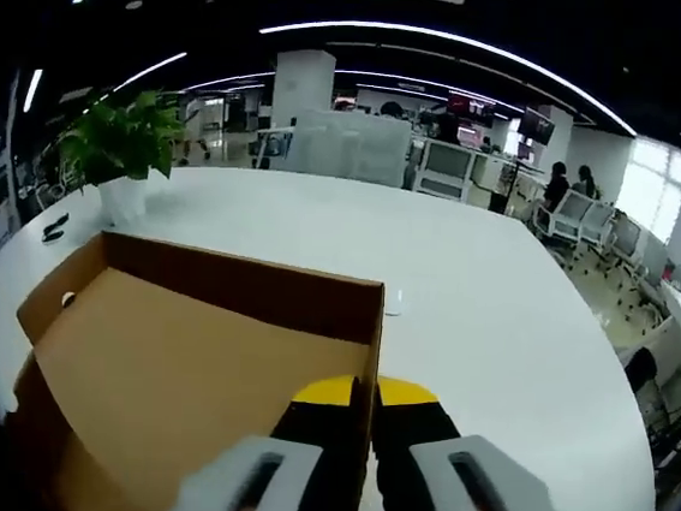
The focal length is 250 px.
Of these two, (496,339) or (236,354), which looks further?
(496,339)

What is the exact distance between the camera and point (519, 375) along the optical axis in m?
0.231

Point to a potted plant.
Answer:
(126, 132)

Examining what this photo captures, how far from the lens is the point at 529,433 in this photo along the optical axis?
161 mm

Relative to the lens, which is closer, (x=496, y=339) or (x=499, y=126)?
(x=496, y=339)

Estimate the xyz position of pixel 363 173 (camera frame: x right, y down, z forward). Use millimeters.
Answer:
(84, -309, 920)

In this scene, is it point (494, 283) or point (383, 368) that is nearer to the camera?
point (383, 368)

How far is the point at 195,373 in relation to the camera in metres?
0.134

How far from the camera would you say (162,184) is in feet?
2.550

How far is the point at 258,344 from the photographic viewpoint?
15.5 centimetres

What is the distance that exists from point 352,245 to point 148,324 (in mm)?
367

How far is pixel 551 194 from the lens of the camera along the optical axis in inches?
78.08

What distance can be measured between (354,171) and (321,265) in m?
0.623

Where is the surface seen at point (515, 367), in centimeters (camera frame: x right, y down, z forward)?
(22.2, 14.3, 24.3)

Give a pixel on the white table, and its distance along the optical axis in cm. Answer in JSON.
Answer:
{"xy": [505, 318], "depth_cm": 32.3}

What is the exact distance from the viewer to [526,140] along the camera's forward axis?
2.334 m

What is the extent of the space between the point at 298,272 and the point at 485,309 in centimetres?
32.6

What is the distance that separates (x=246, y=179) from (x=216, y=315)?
2.434ft

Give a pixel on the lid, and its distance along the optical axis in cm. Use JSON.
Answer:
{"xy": [167, 355], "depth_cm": 14.2}

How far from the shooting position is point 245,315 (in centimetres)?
17.2
